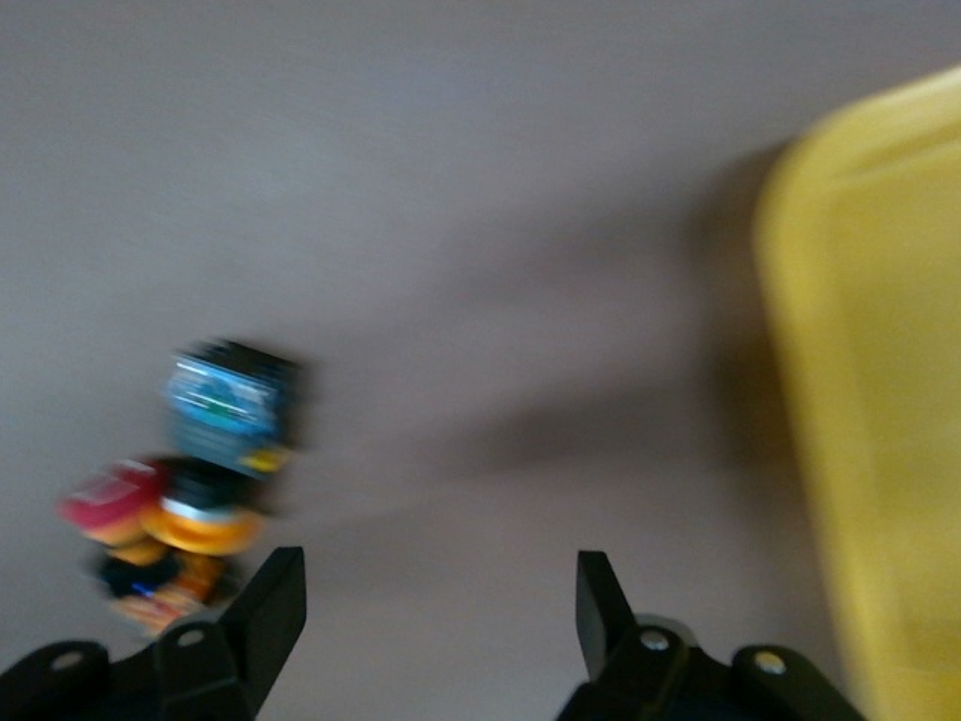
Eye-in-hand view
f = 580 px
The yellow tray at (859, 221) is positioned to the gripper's right.
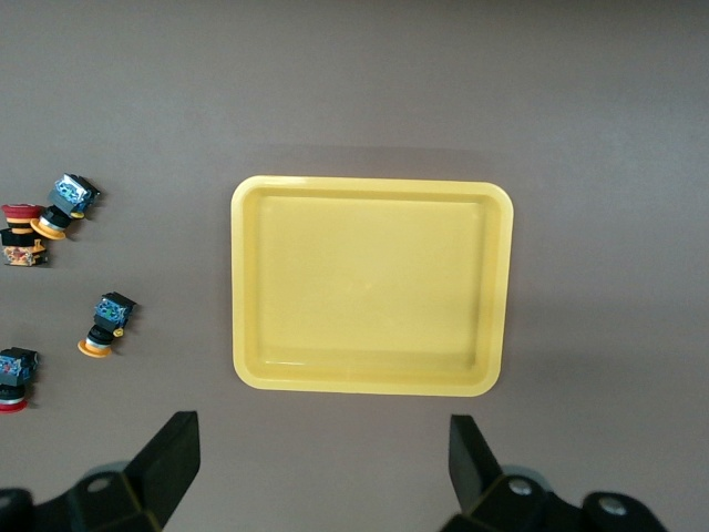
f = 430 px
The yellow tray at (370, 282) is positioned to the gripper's right.
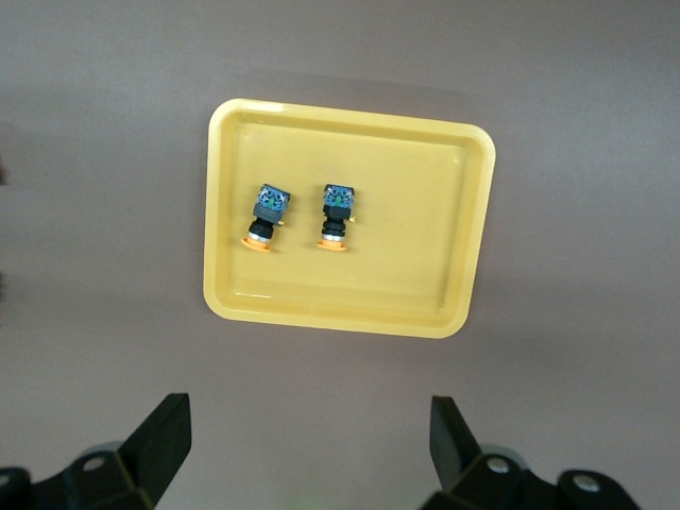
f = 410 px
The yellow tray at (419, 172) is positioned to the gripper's right.
